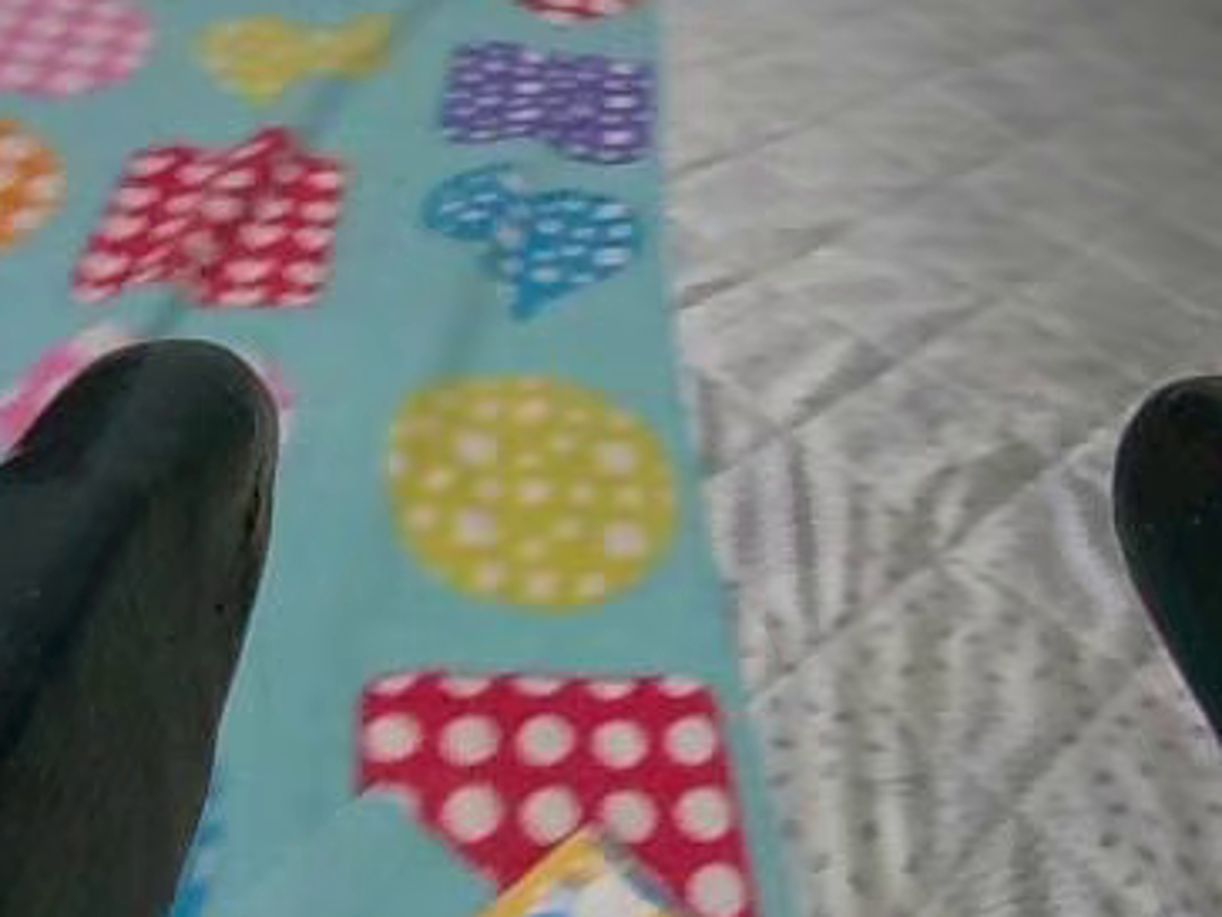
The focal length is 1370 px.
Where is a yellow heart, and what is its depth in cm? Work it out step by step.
Location: (256, 52)
Edges: (203, 58), (384, 58)
Apparent size = 384 − 203 = 181 px
Actual size ≈ 10.9 cm
Distance from the camera = focal length × actual size ÷ apparent size = 1370 × 10.9 ÷ 181 = 82.5 cm
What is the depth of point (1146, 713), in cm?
55.9
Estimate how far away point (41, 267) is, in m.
0.651
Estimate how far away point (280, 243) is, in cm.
69.4
